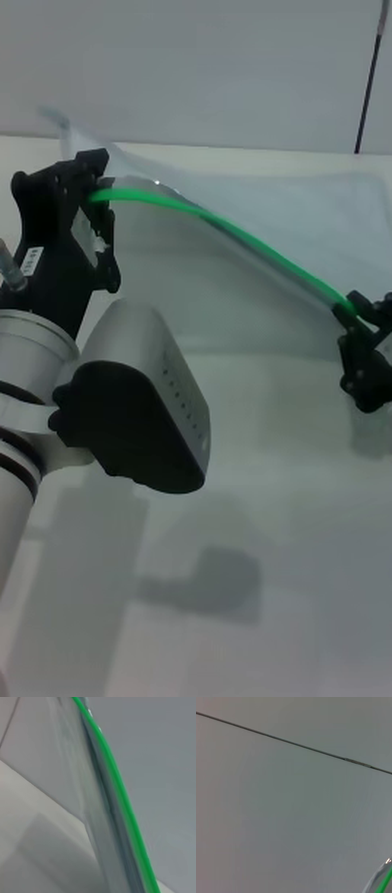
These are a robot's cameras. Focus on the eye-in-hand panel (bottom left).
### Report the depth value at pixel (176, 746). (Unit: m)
0.418

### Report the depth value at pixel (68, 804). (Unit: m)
0.504

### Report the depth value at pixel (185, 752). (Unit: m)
0.413

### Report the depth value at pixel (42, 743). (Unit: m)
0.523

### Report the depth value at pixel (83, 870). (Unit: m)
0.380

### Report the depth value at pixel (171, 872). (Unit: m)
0.427

